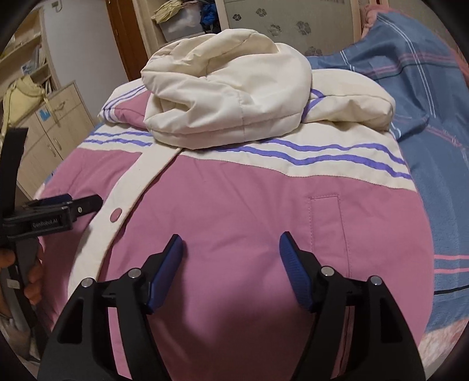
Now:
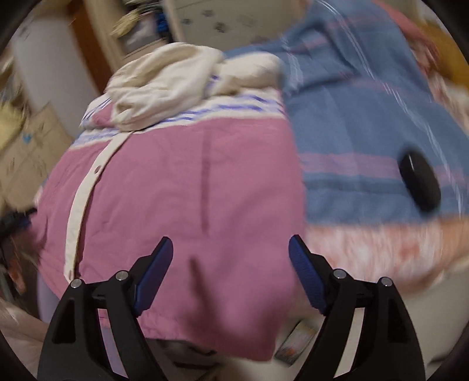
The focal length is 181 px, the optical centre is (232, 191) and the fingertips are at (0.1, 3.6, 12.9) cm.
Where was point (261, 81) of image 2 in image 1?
[385, 122]
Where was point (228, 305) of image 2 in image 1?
out of view
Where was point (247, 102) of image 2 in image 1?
[374, 153]
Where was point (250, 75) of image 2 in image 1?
[382, 111]
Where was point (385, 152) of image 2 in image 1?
out of view
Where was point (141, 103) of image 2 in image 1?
[206, 104]
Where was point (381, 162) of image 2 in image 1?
out of view
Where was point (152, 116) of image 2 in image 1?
[225, 132]
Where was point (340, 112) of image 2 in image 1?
[444, 180]
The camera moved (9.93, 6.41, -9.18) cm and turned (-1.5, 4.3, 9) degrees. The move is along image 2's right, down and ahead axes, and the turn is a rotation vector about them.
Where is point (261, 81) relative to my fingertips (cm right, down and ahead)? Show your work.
In image 1: (385, 122)
Lens distortion: too large to triangulate
Depth ~ 23.8 cm
Right of the camera ~ 4.5 cm
Down from the camera ~ -16.8 cm
From the fingertips = (right, down, depth) - fingertips = (4.5, -16.8, 23.8) - (0.1, 3.6, 12.9) = (4.4, -20.4, 10.9) cm
Would closing now pinch that exact spot? no
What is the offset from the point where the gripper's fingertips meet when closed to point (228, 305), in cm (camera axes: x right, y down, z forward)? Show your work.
In image 1: out of view, so can't triangulate
Depth ~ 10.9 cm
Right of the camera ~ -0.3 cm
Down from the camera ~ 8.0 cm
From the fingertips = (right, down, depth) - fingertips = (-0.3, 8.0, 10.9) - (0.1, 3.6, 12.9) = (-0.4, 4.4, -2.0) cm
Would closing now pinch that exact spot? no
